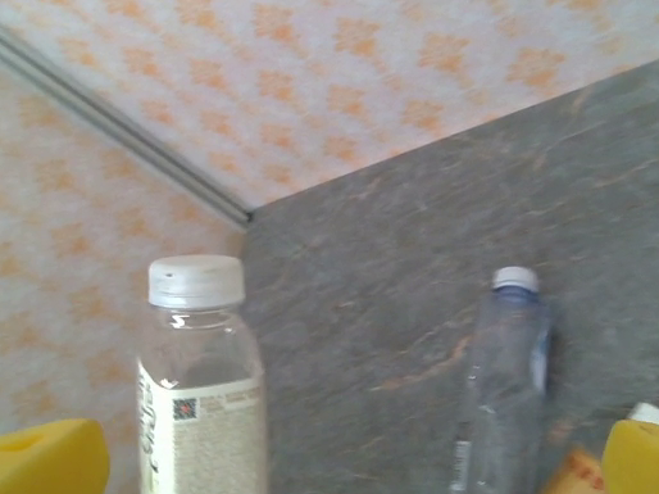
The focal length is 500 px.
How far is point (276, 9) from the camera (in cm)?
53.2
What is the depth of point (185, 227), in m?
0.845
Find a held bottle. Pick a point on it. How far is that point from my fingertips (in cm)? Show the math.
Where the fingertips would meet: pixel (355, 443), depth: about 9.3 cm
Held bottle: pixel (201, 427), depth: about 19.5 cm
Ahead = object depth - fingertip depth = 19.5 - 9.3 = 10.2 cm
Right of the fingertips: about -6.0 cm
Down from the fingertips: about 3.2 cm
Total distance = sqrt(ahead^2 + right^2 + down^2) = sqrt(10.2^2 + (-6.0)^2 + 3.2^2) = 12.3 cm
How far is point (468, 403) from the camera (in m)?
0.353
